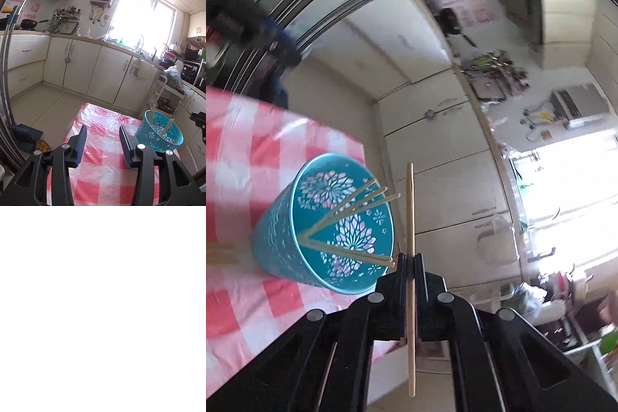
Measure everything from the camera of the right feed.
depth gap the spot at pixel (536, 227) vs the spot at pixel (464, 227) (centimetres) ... 23.9
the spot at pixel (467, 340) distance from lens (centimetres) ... 5.2
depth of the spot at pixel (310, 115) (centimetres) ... 94.0
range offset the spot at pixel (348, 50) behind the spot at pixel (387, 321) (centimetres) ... 84.7
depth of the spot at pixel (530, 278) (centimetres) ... 94.7
